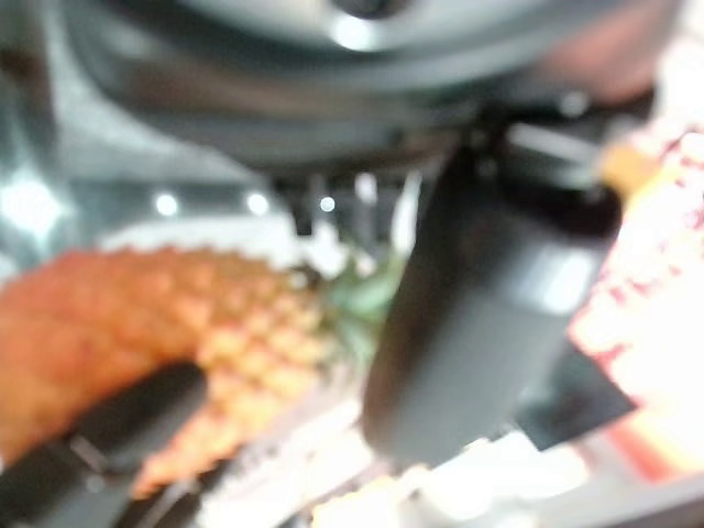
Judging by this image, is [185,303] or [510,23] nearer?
[510,23]

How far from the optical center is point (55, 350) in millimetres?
132

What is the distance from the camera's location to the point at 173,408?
12.3 centimetres

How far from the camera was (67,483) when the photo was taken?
0.321 feet

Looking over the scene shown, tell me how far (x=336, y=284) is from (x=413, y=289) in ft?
0.319

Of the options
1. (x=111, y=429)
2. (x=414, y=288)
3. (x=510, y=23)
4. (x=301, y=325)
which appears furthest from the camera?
(x=301, y=325)

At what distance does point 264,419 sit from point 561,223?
13.7 centimetres

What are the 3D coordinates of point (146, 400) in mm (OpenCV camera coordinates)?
(-79, 44, 120)

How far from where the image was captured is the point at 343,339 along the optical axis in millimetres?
150

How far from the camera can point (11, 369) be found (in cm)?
12.9

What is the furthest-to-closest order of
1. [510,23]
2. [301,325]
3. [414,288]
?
[301,325] > [414,288] > [510,23]

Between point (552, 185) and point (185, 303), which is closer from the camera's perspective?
point (552, 185)

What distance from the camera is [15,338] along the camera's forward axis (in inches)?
5.20

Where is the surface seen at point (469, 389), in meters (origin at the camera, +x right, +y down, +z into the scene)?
(0.019, 0.021, 0.061)

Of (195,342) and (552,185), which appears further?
(195,342)

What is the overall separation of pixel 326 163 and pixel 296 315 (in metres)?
0.088

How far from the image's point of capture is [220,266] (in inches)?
5.13

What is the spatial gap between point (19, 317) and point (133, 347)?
0.051m

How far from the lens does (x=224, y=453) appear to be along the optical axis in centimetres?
13.7

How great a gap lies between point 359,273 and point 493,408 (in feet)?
0.317

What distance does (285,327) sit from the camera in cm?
13.5

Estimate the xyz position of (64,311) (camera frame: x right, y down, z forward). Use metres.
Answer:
(-0.113, 0.013, 0.125)

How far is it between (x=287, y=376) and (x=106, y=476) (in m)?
0.063
